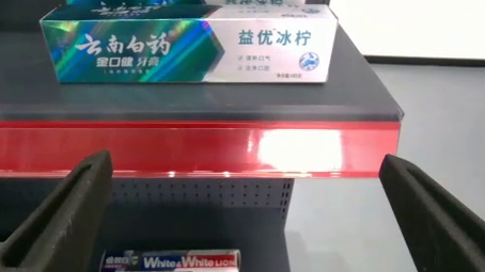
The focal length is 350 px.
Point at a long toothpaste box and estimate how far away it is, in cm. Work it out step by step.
Pixel: (188, 42)
Edges: (47, 43), (332, 43)
Size in pixels = 332 - 47 = 285 px
Physical size ≈ 21.2 cm
Distance from the camera = focal length · physical size / size in pixels = 350 · 21.2 / 285 = 26.0 cm
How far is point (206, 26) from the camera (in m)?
0.251
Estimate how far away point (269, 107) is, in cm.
24.8
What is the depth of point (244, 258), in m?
0.660
